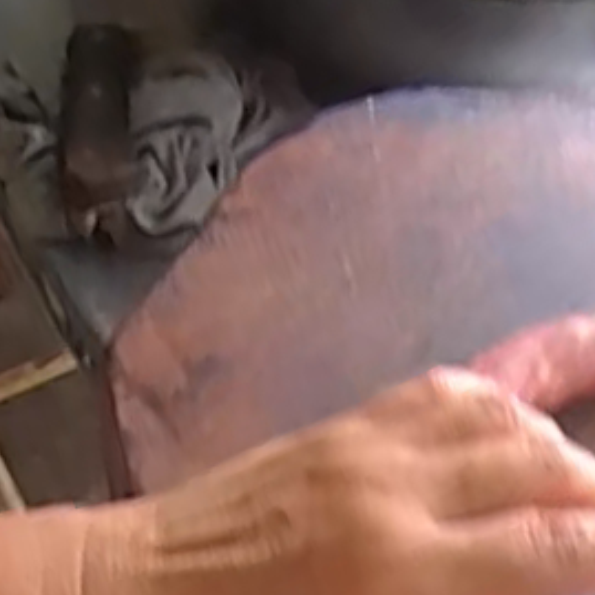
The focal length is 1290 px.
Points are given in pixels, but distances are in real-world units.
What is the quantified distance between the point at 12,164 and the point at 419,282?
0.253m

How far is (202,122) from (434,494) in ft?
1.083

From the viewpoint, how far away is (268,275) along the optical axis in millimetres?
454

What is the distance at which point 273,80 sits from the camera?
678mm

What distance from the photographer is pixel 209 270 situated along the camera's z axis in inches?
18.18

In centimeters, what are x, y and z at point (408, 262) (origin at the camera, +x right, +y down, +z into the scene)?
(4.0, -1.3, 46.5)

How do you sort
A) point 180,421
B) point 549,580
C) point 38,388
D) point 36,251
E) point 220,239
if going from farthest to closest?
point 38,388 → point 36,251 → point 220,239 → point 180,421 → point 549,580

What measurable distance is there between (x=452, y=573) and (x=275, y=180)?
21.4 centimetres

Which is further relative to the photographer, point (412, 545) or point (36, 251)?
point (36, 251)

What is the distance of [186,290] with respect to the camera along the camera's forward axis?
0.455 metres

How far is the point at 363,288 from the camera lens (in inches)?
18.04

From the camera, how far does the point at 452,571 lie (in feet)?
1.026

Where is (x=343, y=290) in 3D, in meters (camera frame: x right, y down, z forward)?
(0.016, -0.003, 0.457)

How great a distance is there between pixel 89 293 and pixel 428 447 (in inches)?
11.63

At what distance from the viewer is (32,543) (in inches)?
13.75

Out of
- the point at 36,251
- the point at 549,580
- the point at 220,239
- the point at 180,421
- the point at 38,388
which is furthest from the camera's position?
the point at 38,388

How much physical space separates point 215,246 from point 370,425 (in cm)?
14.1

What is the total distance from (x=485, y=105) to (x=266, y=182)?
0.105 meters

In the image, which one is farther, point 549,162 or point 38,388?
point 38,388

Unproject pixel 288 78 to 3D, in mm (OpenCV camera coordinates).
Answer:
(-5, -118, 685)

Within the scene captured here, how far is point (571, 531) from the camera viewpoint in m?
0.321

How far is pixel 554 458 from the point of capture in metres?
0.338
